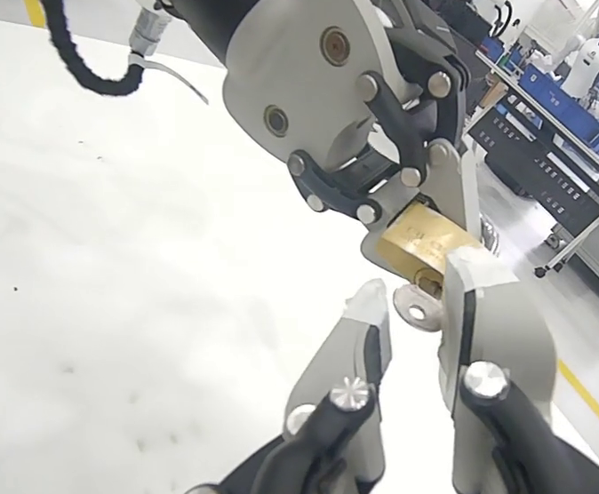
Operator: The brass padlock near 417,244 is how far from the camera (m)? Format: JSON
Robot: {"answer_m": 0.144}
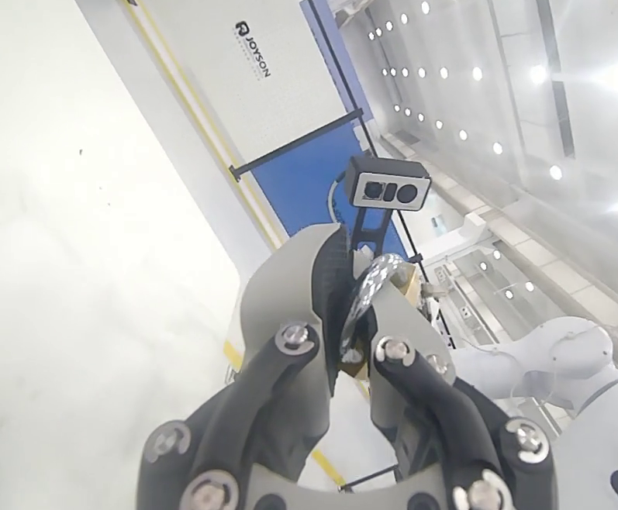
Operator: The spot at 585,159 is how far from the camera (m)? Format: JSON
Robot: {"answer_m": 4.742}
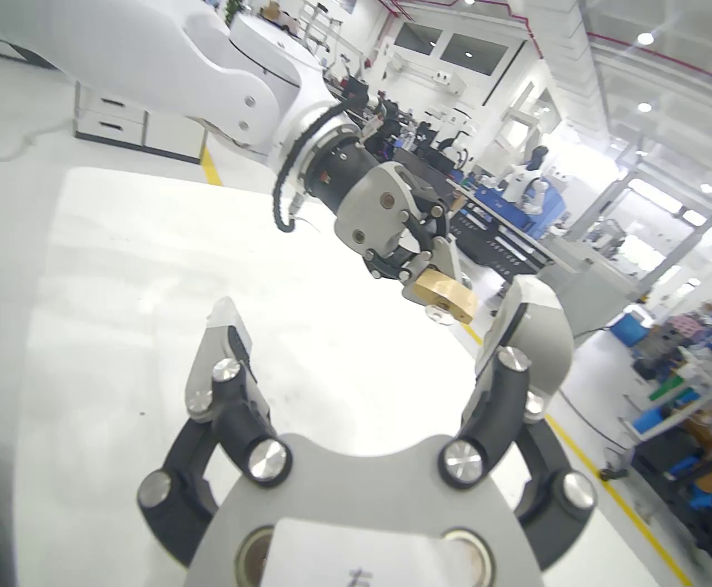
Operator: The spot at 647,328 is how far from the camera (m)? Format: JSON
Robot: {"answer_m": 3.422}
